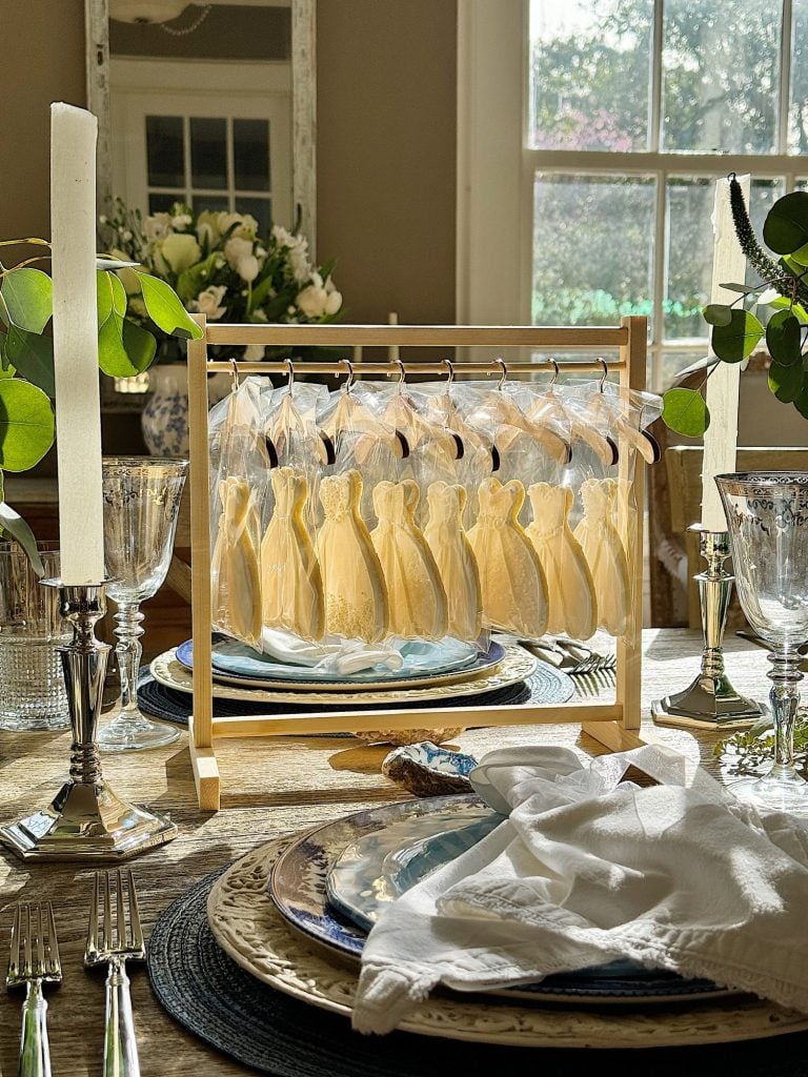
Q1. What is the depth value of the metal hanging rod at (407, 368)?
A1. 5 ft.

Q2. Give the depth of the white taper candle at (77, 344) relative to the camera.
A2. 4 ft.

Q3. Compute the norm of the vector from the white taper candle at (77, 344) to the metal hanging rod at (407, 368).
A3. 1 ft.

Q4. I'm wondering how far the wooden display stand at (443, 338) is from the crystal wine goblet at (137, 577).
A4. 1 ft.

